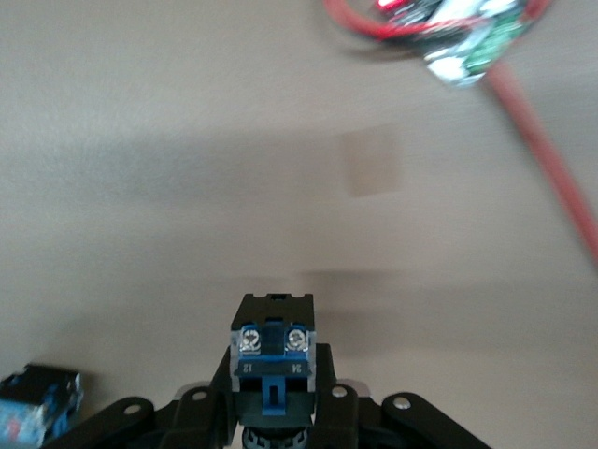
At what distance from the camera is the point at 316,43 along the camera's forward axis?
0.484ft

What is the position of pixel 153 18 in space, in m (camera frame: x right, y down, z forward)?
(-0.063, -0.089, 0.151)

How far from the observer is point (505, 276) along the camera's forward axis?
0.545ft

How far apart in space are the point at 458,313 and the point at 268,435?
0.342ft

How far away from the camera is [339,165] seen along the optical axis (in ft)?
0.53

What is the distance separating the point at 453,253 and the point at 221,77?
0.425ft

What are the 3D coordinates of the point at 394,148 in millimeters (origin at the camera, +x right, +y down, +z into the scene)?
(40, -35, 156)

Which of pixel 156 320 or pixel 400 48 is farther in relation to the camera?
pixel 156 320

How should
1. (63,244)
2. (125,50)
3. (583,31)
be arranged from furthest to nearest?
(63,244) → (125,50) → (583,31)

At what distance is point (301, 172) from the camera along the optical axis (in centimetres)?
16.3

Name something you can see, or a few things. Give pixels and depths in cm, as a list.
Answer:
- contact block (273, 360): 11.8 cm

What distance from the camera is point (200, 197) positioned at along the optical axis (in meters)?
0.17

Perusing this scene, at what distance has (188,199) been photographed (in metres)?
0.17

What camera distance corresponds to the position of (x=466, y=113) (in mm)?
149

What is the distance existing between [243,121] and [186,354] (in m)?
0.13

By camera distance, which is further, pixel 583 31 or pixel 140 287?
pixel 140 287

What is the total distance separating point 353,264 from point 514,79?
10.1cm

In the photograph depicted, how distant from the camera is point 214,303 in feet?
0.61
